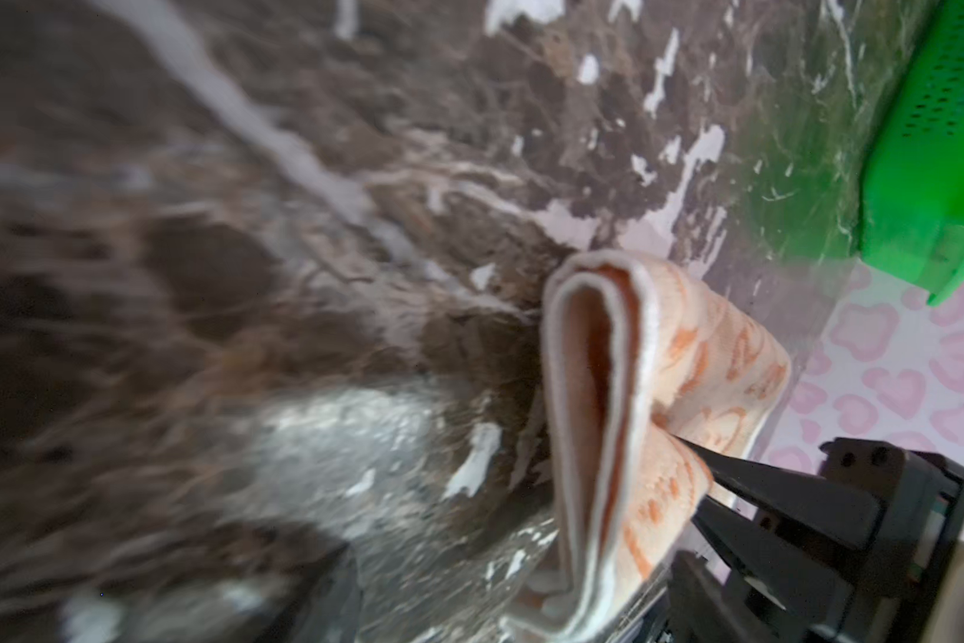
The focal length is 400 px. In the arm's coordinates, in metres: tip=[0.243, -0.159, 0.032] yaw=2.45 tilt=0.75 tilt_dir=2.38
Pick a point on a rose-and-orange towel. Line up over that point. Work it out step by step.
Rose-and-orange towel: pixel (620, 326)
Where the gripper would land: (438, 502)
Gap right in the image ≈ 0.037 m
Gap up in the image ≈ 0.049 m
Image right, in the arm's axes = (cos(yaw), sin(yaw)) = (cos(2.45), sin(2.45)) = (-0.770, 0.638)
Image up, in the arm's axes = (-sin(yaw), cos(yaw)) = (-0.638, -0.770)
Move = gap right × image right + gap up × image up = 0.037 × (-0.770, 0.638) + 0.049 × (-0.638, -0.770) = (-0.060, -0.014) m
New position = tip + move = (0.243, -0.159) + (-0.060, -0.014) = (0.183, -0.173) m
Distance to move = √((-0.060)² + (-0.014)²) = 0.062 m
Lined up already (within 0.02 m)? 0.062 ≥ 0.02, so no
